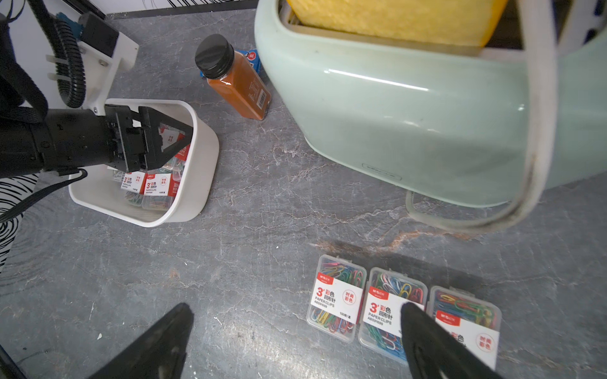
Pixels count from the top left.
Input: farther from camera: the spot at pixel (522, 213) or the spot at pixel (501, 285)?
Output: spot at pixel (501, 285)
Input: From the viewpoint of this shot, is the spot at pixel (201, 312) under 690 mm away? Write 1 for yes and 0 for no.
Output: 1
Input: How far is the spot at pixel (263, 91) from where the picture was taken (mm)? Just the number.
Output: 296
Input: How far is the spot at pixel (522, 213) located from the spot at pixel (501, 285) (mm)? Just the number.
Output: 159
